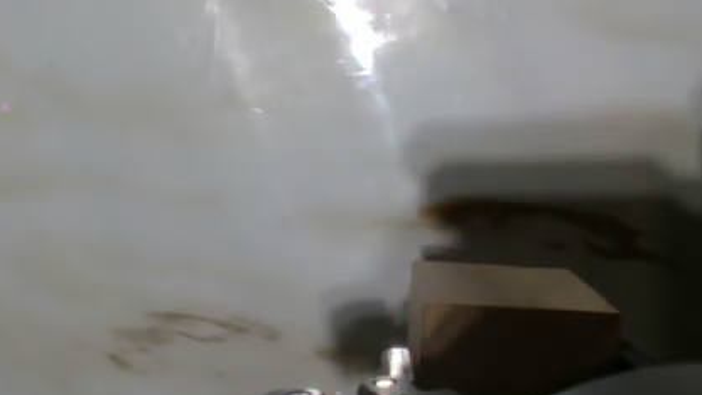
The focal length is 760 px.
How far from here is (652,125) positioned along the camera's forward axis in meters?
0.31

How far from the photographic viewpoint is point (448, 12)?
30.7 centimetres

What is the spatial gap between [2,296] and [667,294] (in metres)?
0.28

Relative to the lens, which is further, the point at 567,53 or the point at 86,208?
the point at 86,208

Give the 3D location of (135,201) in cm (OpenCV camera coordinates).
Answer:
(-9.1, 0.2, 32.6)

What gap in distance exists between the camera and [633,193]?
0.31 meters

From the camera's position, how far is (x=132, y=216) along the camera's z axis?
327mm

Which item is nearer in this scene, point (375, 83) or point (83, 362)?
point (375, 83)

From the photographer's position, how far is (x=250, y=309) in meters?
0.33

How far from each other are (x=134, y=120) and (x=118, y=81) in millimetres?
17

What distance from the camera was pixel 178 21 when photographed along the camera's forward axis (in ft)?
1.03

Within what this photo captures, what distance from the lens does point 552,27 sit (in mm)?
306

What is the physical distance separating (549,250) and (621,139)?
5.5cm

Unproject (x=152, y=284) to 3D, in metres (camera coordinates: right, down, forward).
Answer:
(-0.085, 0.037, 0.330)

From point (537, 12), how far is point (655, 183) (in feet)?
0.28

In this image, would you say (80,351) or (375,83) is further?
(80,351)

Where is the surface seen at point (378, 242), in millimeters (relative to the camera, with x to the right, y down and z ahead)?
(12, 19, 322)

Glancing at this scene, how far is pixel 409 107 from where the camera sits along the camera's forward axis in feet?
1.03

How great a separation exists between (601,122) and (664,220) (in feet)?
0.16

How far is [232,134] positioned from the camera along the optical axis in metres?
0.32

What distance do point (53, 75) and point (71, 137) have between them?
0.03 m
